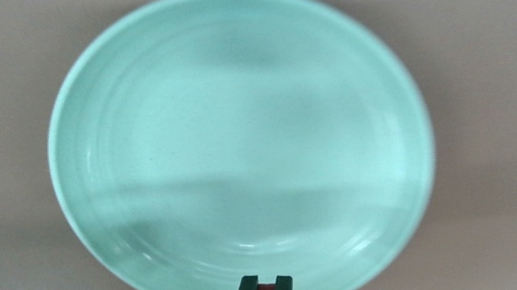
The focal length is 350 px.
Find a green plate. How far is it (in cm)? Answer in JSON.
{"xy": [240, 144], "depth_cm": 19.2}
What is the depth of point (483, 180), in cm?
21.7
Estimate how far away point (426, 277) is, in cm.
25.6
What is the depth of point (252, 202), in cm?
21.0
